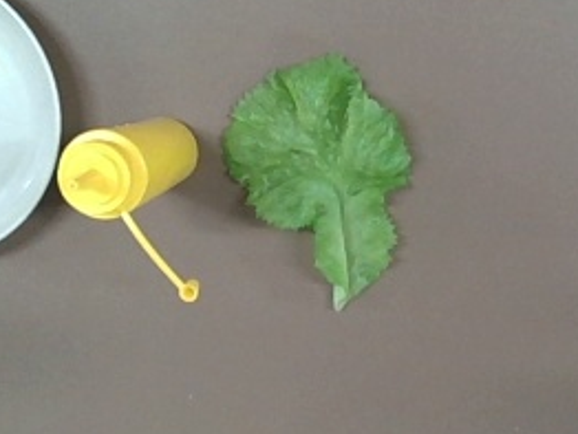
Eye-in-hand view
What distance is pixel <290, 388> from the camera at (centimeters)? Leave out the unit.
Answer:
61.8
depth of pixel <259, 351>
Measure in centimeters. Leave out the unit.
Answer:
61.5
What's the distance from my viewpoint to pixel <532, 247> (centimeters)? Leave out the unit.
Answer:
58.0
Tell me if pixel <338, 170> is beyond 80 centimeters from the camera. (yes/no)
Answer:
No.
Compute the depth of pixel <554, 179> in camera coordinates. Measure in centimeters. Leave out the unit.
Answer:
57.0
